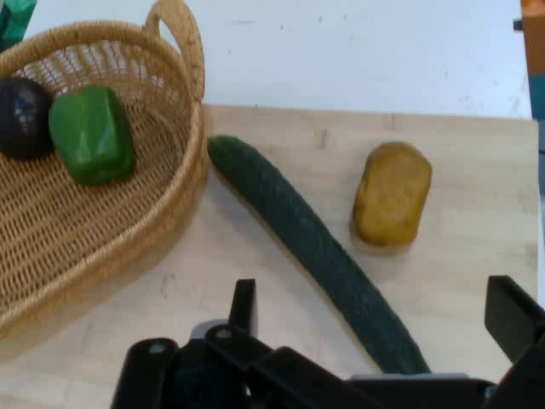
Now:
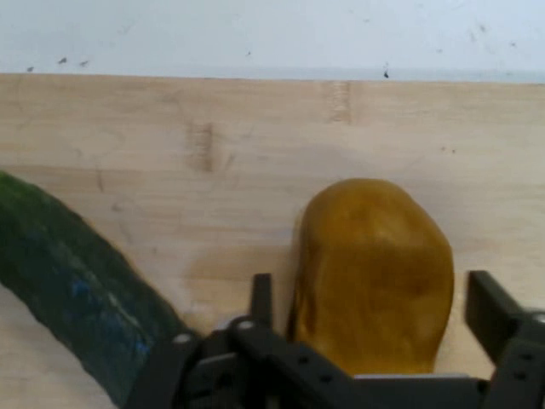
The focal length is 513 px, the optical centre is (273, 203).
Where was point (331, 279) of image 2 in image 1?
[377, 171]
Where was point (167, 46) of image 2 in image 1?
[307, 97]
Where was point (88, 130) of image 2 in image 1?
[268, 130]
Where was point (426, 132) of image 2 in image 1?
[431, 136]
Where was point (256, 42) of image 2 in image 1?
[351, 96]
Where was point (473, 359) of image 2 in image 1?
[449, 237]
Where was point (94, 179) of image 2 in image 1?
[268, 151]
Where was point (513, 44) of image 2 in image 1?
[479, 100]
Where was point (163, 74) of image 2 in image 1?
[304, 109]
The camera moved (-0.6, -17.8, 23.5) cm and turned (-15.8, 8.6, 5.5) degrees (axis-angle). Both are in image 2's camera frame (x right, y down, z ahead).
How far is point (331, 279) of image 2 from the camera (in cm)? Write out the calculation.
Same point in image 1: (377, 171)
Lens distortion: small
With the camera's turn undone = (377, 171) rotated by (15.8, -8.6, -5.5) degrees = (291, 18)
Shift in y = 18 − 279 = -261 px
Pixels from centre = 18 − 203 = -185 px
Depth = (focal length × move down − pixels from centre × move ahead) / shift = (513 × (-17.8) − (-185) × 23.5) / (-261) = (-9131.4 − (-4347.5)) / (-261) = -4783.9 / (-261) = 18.3 cm
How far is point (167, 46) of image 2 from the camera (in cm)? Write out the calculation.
Same point in image 1: (307, 97)
Lens distortion: small
With the camera's turn undone = (307, 97) rotated by (15.8, -8.6, -5.5) degrees = (210, -64)
Shift in y = -64 − 46 = -110 px
Pixels from centre = -64 − 203 = -267 px
Depth = (focal length × move down − pixels from centre × move ahead) / shift = (513 × (-17.8) − (-267) × 23.5) / (-110) = (-9131.4 − (-6274.5)) / (-110) = -2856.9 / (-110) = 26.0 cm
